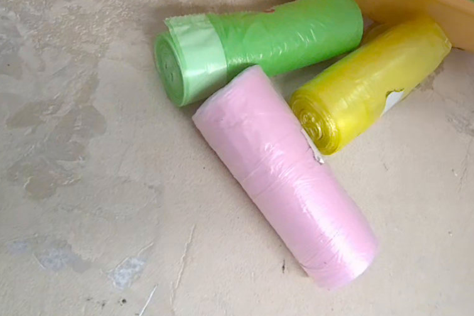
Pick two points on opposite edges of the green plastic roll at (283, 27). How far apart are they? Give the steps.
Physical size ≈ 14.6 cm
Edge pixels: (157, 68), (356, 4)
Size in the image = √((356 - 157)² + (68 - 4)²) = 209 px
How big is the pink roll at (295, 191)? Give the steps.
Physical size ≈ 13.0 cm
Edge pixels: (222, 88), (356, 276)
Size in the image = √((356 - 222)² + (276 - 88)²) = 231 px
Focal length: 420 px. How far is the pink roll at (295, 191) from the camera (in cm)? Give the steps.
Distance from the camera = focal length × physical size / size in the image = 420 × 13.0 / 231 = 23.6 cm
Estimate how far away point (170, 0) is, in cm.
28.4
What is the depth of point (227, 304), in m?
0.254
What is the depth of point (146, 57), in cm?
26.6
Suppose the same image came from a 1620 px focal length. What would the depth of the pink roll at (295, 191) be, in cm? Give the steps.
Distance from the camera = focal length × physical size / size in the image = 1620 × 13.0 / 231 = 91.2 cm
